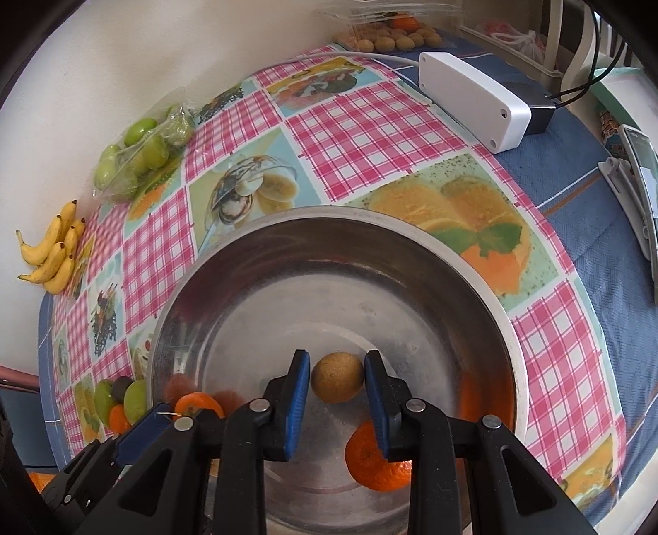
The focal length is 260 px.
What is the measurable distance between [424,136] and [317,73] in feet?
0.614

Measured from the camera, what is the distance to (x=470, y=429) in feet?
0.208

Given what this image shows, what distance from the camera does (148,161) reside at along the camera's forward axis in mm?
259

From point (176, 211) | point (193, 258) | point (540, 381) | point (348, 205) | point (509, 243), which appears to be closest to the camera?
point (540, 381)

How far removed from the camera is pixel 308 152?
8.08 inches

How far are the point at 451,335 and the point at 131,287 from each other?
304mm

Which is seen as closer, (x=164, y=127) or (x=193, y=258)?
(x=193, y=258)

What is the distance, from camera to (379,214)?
13.1 centimetres

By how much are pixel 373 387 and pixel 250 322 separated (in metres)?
0.104

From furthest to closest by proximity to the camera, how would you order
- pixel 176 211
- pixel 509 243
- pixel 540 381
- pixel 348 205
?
pixel 176 211
pixel 348 205
pixel 509 243
pixel 540 381

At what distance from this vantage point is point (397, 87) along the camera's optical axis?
0.213 meters

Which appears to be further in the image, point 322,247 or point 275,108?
point 275,108

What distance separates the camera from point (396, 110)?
199 mm

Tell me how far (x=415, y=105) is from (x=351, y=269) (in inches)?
6.95

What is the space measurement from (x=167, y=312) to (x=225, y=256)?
5.8cm

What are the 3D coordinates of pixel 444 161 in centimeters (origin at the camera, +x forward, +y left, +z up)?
(16.9, -8.7, 8.3)

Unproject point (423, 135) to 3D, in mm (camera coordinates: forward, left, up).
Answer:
(184, -78, 113)

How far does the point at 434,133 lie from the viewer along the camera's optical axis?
0.596ft

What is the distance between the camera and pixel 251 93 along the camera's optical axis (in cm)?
28.8

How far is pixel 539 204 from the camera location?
0.138 m

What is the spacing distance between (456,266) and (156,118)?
0.447 meters

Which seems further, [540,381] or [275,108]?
[275,108]

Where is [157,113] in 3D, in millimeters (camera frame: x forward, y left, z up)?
(283, 273, 255)
